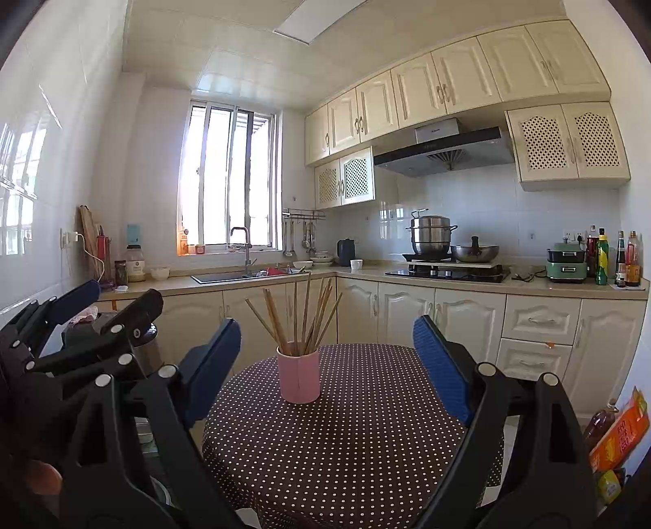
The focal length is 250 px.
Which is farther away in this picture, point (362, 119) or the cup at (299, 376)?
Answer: Point (362, 119) is farther.
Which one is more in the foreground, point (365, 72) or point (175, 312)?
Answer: Pretty sure it's point (175, 312).
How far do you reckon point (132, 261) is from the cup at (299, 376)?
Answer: ~5.0 ft
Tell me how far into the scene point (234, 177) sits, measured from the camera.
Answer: Approximately 6.8 ft.
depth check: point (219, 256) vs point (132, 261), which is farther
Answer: Point (219, 256), it's more distant.
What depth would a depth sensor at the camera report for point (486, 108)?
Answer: Somewhere near 3.6 ft.
